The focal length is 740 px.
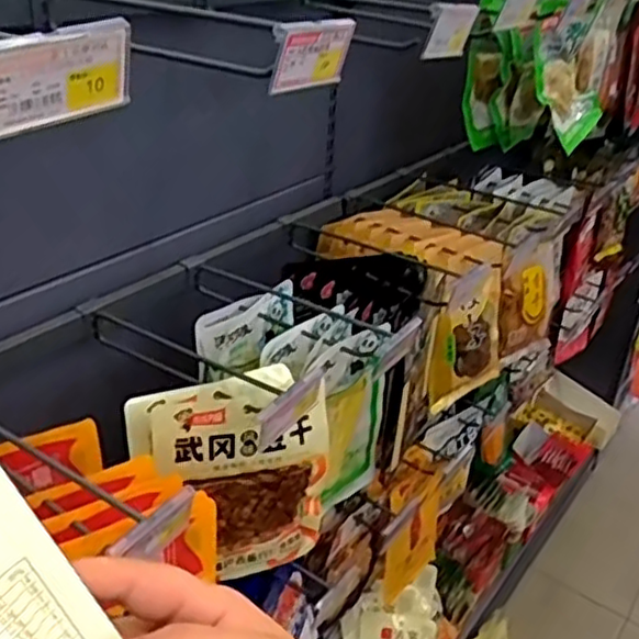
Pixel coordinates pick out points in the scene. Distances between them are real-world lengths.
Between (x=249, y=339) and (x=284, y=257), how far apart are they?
177 millimetres

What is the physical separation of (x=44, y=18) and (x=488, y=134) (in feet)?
2.015

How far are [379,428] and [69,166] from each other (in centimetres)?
47.0

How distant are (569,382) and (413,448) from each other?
88.1cm

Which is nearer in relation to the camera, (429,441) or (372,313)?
(372,313)

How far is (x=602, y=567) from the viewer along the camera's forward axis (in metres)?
1.750

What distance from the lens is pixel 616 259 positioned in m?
1.598

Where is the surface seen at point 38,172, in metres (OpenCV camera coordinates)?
(-0.279, -0.146, 0.742)

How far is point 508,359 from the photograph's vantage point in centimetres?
118.8

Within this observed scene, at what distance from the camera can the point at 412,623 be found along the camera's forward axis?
127.0cm

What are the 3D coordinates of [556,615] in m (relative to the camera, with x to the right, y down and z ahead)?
(0.540, 0.675, 1.690)

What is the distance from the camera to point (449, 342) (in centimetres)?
105.2

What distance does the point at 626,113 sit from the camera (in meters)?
1.302

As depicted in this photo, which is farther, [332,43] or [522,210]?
[522,210]

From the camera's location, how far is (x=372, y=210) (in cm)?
109.2

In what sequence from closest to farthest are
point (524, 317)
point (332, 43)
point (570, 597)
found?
point (332, 43)
point (524, 317)
point (570, 597)

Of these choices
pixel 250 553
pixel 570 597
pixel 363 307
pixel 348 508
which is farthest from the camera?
pixel 570 597

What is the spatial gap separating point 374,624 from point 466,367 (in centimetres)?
49.5

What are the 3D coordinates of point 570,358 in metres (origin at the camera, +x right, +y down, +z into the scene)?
(0.597, 0.093, 1.746)

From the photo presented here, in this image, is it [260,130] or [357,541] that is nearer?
[260,130]

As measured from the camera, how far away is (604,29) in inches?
40.75

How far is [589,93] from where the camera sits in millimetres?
1013

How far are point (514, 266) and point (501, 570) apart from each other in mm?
761
